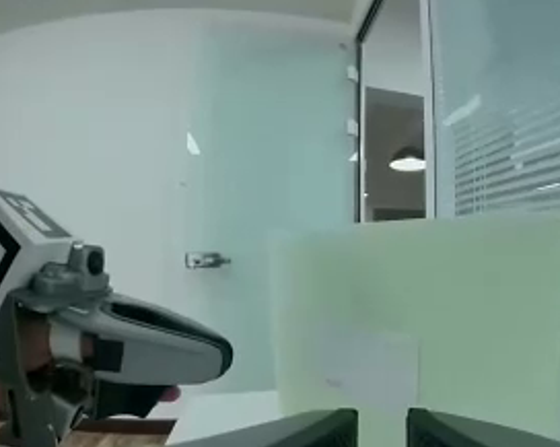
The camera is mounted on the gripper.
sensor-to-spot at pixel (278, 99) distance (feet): 5.6
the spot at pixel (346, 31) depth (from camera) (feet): 5.7
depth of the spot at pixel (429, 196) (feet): 2.5
